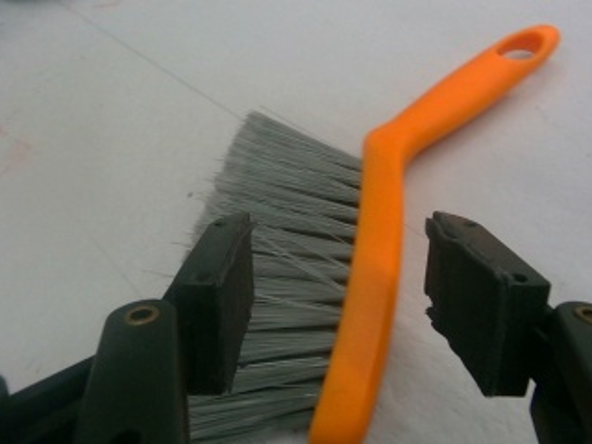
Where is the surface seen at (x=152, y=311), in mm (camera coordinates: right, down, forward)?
(-24, 15, 68)

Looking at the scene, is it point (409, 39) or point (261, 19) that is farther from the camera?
point (261, 19)

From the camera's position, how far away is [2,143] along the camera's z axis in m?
0.231

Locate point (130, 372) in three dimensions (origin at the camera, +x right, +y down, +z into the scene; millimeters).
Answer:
(-22, 20, 55)

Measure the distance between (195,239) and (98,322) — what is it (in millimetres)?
50

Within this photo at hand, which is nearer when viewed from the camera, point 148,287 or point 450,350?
point 450,350

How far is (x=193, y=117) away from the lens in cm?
21.8

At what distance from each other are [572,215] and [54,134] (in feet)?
0.847

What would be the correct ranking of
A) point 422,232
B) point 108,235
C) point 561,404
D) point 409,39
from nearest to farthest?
point 561,404 → point 422,232 → point 108,235 → point 409,39

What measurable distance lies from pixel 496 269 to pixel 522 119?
0.139 m

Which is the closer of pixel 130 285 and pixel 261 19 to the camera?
pixel 130 285

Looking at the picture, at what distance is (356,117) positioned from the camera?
198 millimetres

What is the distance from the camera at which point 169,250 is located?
176 millimetres

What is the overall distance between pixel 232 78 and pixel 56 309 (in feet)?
0.483

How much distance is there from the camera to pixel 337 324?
0.457 feet

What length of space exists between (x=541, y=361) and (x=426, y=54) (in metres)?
0.188

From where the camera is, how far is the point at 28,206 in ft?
0.661

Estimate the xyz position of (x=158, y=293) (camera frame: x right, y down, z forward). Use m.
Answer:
(-0.056, 0.029, 0.165)

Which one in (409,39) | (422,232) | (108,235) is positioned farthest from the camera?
(409,39)

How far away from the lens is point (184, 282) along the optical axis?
0.233ft

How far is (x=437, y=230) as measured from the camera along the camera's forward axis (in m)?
0.091

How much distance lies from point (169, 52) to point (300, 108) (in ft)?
0.341

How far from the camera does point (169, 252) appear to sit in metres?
0.175
